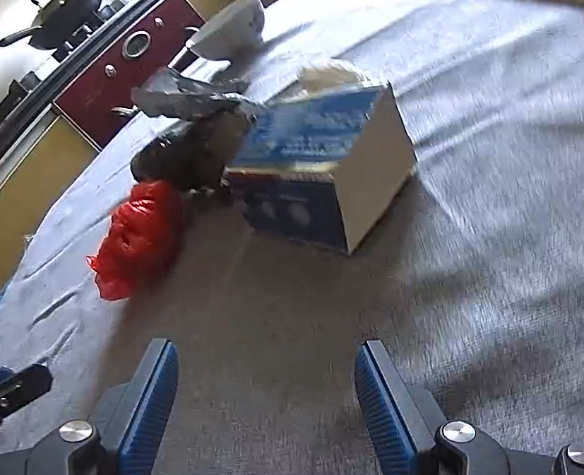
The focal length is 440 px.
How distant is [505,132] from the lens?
0.17 metres

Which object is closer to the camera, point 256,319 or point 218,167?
point 256,319

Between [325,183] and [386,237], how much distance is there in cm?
3.6

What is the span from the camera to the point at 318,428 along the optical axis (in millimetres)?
140

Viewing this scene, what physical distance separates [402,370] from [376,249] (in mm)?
58

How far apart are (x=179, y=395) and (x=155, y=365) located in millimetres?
100

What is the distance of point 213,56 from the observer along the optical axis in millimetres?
510

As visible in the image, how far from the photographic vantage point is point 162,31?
1024 mm

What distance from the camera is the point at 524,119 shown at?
17.1 centimetres

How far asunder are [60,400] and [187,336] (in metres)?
0.13

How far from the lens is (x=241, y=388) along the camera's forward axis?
0.17 metres

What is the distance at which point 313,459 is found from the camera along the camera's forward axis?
0.437 feet

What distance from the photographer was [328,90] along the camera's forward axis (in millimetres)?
209

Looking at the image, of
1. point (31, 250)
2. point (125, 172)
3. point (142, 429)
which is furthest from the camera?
point (31, 250)

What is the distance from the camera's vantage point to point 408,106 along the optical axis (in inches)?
9.08

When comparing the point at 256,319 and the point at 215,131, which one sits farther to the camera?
the point at 215,131

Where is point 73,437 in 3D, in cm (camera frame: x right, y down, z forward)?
(-4.3, 4.0, 7.2)

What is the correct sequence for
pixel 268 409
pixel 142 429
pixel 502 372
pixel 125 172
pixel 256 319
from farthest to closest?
1. pixel 125 172
2. pixel 256 319
3. pixel 268 409
4. pixel 502 372
5. pixel 142 429

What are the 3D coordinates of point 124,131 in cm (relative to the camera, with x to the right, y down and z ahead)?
(-27.9, -17.8, 67.6)

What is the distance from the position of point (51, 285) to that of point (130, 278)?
228 millimetres

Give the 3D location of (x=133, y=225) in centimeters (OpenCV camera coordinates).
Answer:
(-9.8, -0.8, 25.8)

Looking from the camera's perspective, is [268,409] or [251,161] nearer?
[268,409]

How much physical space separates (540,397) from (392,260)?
0.08 metres
